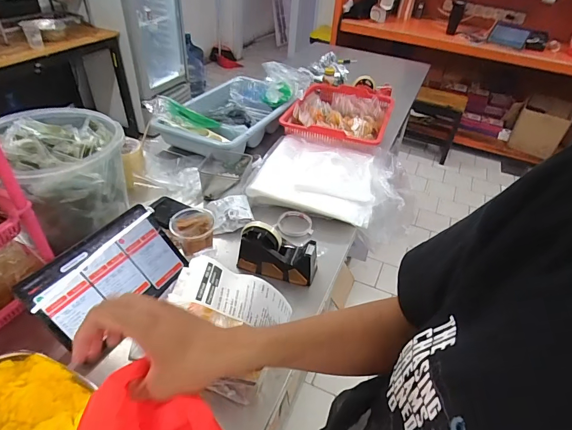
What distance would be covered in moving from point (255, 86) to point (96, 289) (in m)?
0.94

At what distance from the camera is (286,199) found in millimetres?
920

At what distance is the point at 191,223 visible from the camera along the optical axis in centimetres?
71.4

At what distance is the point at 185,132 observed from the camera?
106.6 centimetres

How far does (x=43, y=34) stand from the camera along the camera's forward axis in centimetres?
211.5

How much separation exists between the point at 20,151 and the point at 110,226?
22.3cm

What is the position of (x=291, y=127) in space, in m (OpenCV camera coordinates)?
(0.018, -0.260, 1.091)

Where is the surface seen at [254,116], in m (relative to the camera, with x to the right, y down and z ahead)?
(-0.111, -0.347, 1.294)

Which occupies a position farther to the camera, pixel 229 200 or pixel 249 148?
pixel 249 148

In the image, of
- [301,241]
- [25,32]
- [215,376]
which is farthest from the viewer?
[25,32]

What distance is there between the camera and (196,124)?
1098 mm

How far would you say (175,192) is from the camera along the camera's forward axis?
37.41 inches

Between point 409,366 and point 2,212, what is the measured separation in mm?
660

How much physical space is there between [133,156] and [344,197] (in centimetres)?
54.8

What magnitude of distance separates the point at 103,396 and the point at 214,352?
9.4cm

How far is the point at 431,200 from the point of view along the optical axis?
98.79 inches

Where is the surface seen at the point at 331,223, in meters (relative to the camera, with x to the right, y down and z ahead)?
(0.111, 0.020, 0.885)

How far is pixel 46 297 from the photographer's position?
1.873 ft

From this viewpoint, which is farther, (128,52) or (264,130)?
(128,52)

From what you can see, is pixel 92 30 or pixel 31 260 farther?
pixel 92 30

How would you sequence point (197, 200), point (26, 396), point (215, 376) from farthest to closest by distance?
point (197, 200)
point (26, 396)
point (215, 376)

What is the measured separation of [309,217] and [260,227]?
0.625 feet

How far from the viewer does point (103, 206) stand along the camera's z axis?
2.433 feet
